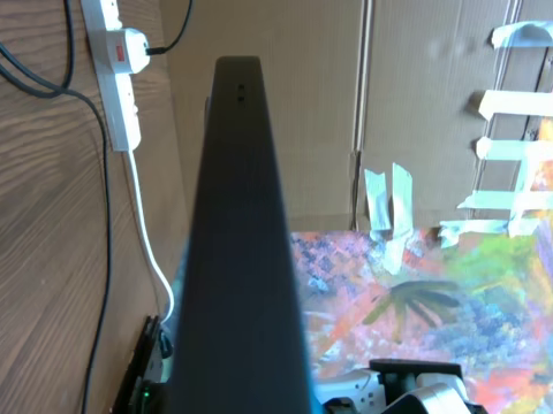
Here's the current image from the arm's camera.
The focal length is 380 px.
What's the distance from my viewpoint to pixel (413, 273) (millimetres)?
1106 mm

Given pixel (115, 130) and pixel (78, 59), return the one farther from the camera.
Pixel (115, 130)

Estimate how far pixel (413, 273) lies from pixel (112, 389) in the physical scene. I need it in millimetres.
1137 mm

